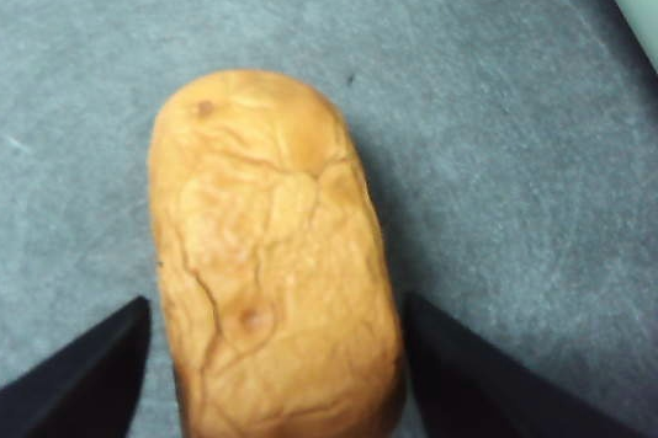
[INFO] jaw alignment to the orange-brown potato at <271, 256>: 1 millimeter to the left / 23 millimeters up
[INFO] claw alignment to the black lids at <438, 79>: Not in frame
